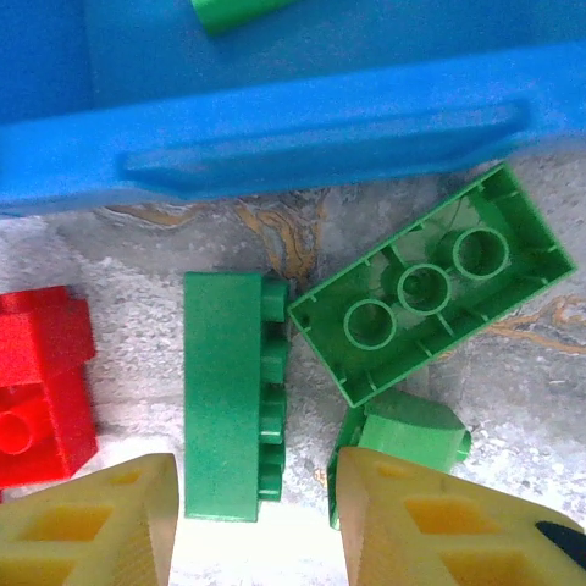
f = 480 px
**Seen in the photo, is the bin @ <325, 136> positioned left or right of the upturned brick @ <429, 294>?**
left

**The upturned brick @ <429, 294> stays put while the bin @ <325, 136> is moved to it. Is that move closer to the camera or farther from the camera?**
farther

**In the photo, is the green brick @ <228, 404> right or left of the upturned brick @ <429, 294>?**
left

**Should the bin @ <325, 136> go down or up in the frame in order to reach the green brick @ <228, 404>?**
down

